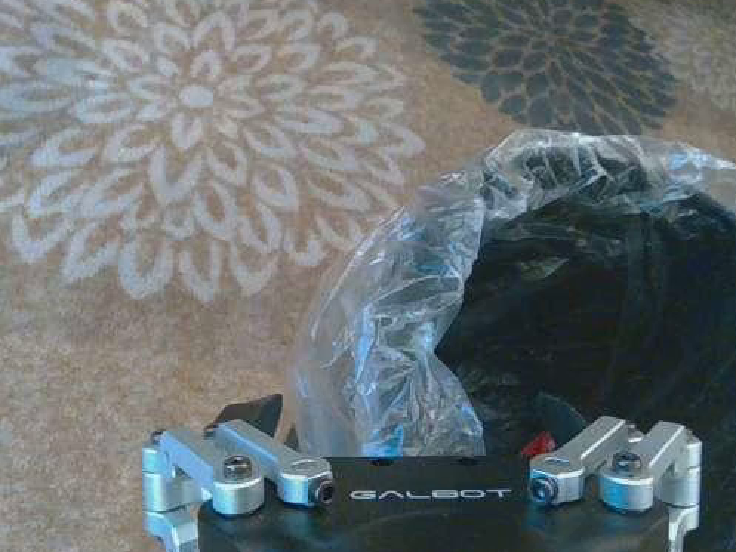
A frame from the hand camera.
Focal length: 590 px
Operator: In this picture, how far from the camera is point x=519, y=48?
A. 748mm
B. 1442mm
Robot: A.
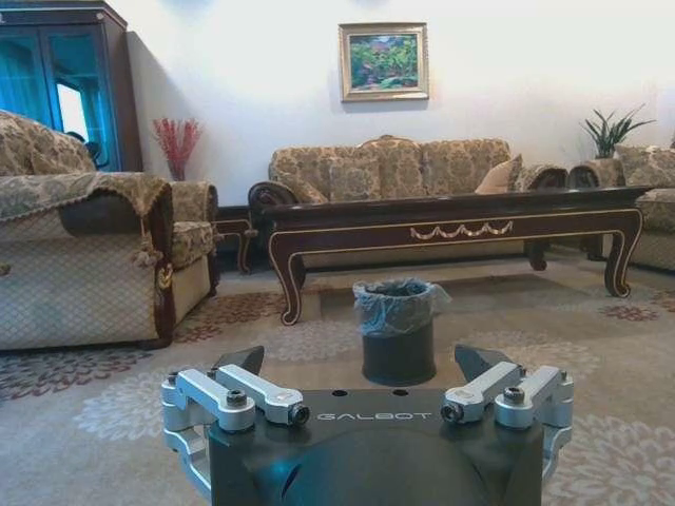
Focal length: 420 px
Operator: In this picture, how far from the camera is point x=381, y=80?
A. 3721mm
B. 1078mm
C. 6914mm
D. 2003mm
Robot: A.
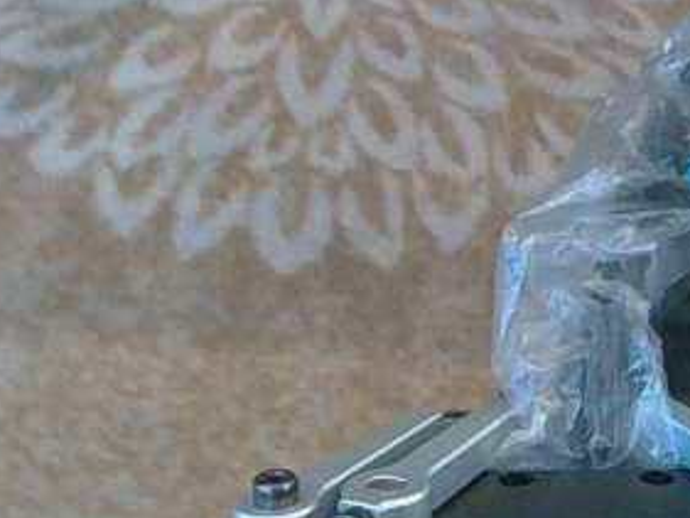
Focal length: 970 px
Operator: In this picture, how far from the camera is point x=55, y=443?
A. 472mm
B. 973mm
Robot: A.
